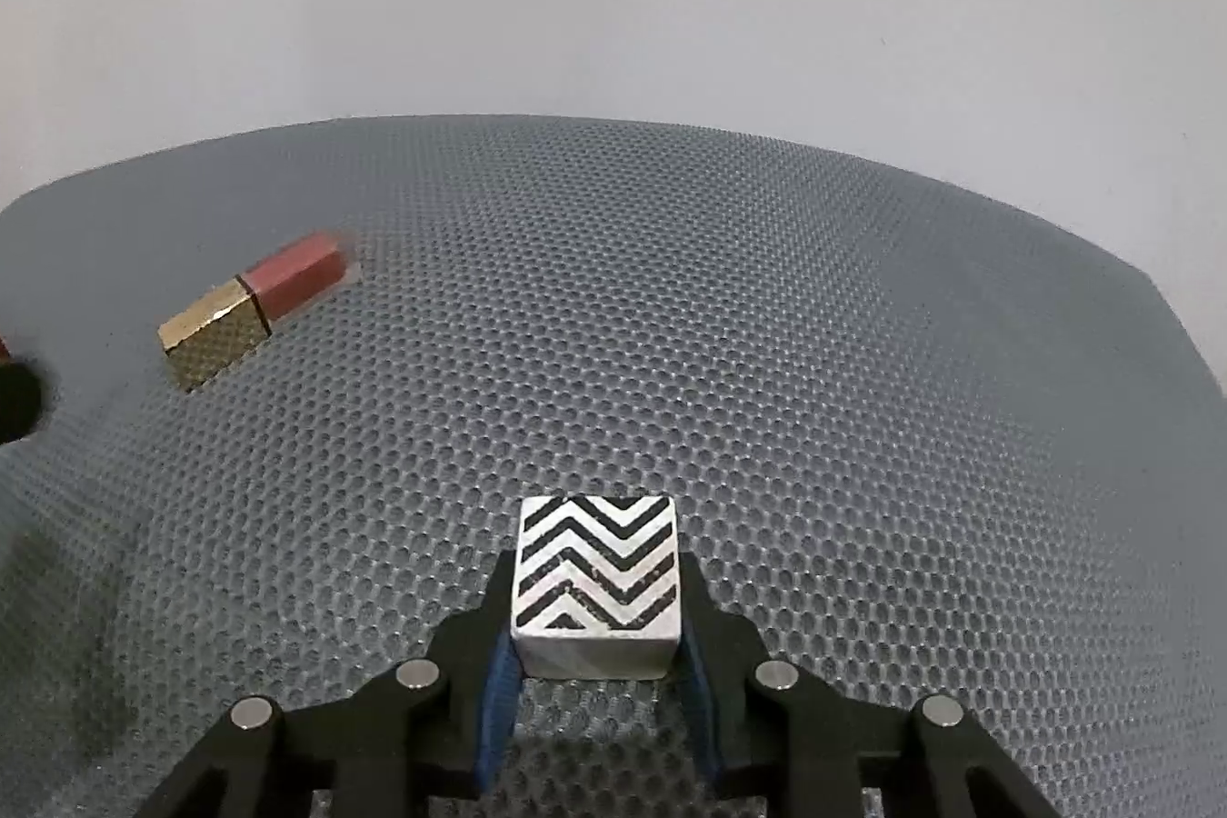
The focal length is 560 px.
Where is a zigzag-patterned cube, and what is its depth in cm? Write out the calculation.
Location: (596, 563)
Endpoints: (513, 587), (679, 587)
Apparent size = 679 − 513 = 166 px
Actual size ≈ 3.0 cm
Depth = focal length × actual size / apparent size = 560 × 3.0 / 166 = 10.1 cm
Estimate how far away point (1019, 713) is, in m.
0.11
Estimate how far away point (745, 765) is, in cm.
6.1
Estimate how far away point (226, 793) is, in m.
0.04
